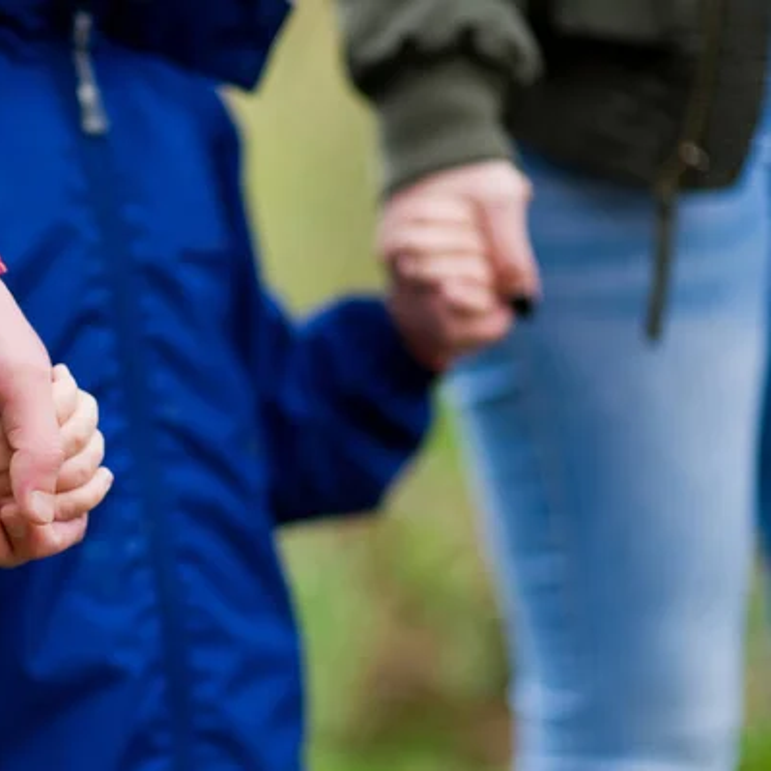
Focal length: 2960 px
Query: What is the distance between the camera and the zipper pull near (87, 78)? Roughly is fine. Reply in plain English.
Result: It's roughly 1.5 m from the lens.
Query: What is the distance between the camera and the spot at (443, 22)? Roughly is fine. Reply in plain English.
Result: It's roughly 1.7 m from the lens.
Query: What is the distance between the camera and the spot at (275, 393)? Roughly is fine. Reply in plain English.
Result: It's roughly 1.6 m from the lens.
